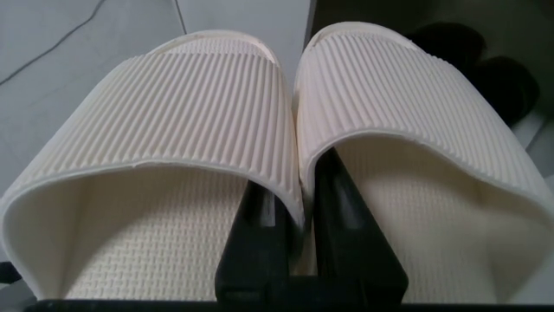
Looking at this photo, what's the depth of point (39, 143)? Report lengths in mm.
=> 815 mm
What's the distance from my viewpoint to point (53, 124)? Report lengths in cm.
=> 82.1 cm
